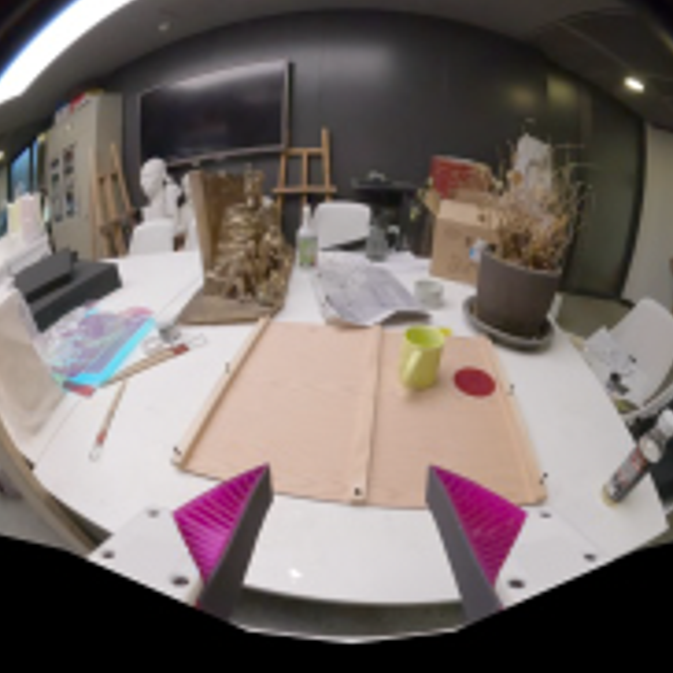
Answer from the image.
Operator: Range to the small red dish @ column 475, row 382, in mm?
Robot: Around 606 millimetres.
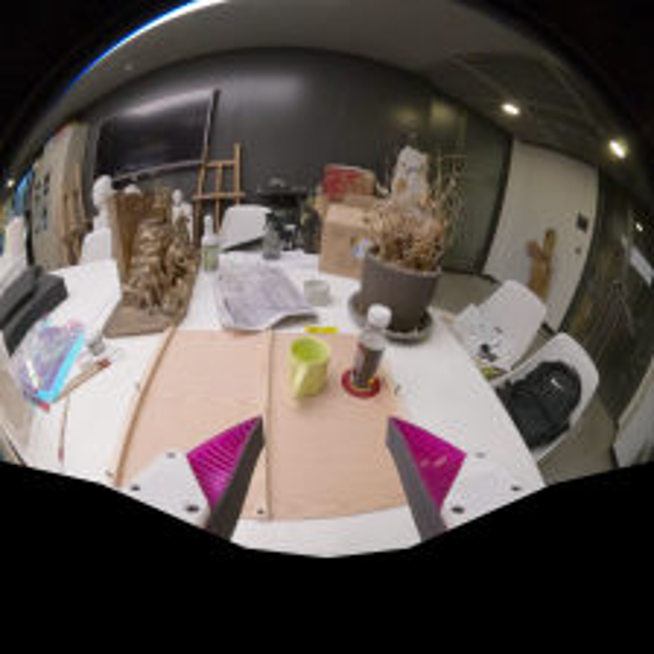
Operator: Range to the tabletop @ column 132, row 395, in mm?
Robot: Around 393 millimetres.
